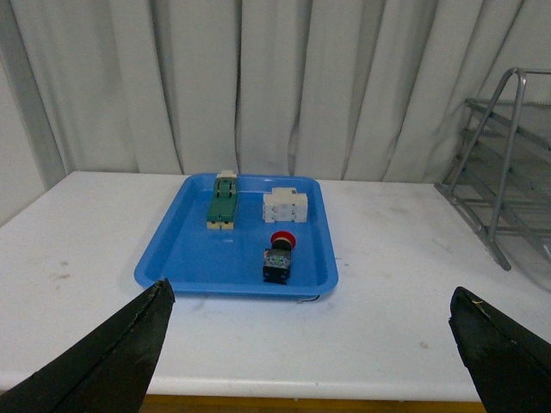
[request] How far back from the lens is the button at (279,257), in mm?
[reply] The camera is 472 mm from the button at (279,257).
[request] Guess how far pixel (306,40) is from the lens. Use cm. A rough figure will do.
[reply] It's roughly 59 cm from the lens.
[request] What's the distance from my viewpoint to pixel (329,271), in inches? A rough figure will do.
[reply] The camera is 18 in from pixel (329,271).
